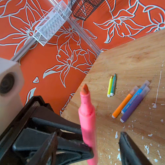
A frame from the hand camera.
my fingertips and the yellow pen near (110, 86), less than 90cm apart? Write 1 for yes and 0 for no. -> 1
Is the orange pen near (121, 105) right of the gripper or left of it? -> right
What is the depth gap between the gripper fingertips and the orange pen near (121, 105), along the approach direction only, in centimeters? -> 23.2
